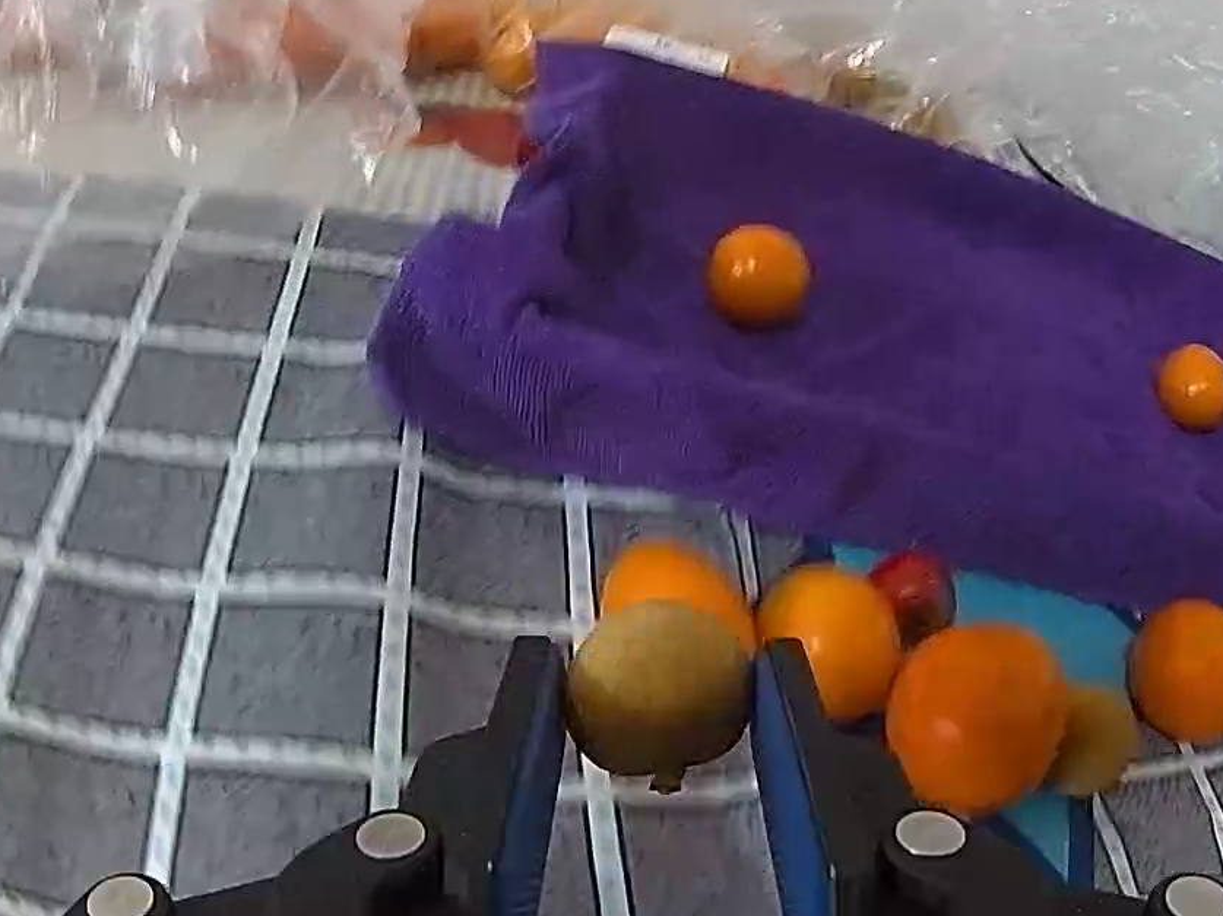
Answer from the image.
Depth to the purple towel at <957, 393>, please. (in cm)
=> About 28.9 cm.
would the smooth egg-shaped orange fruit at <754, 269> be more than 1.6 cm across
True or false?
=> True.
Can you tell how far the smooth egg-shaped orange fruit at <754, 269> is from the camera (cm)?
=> About 27.1 cm.
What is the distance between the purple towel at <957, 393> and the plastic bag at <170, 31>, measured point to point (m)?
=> About 0.306 m.
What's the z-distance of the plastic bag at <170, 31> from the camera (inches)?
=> About 10.5 in.
